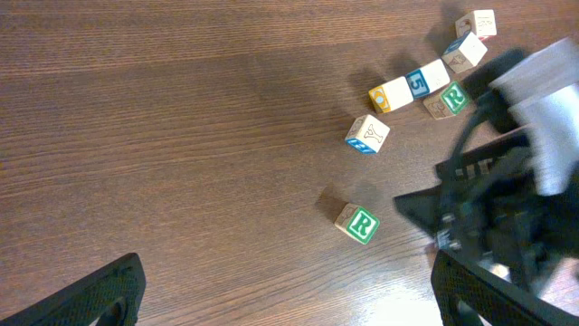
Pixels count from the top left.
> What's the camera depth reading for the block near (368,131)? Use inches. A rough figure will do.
12
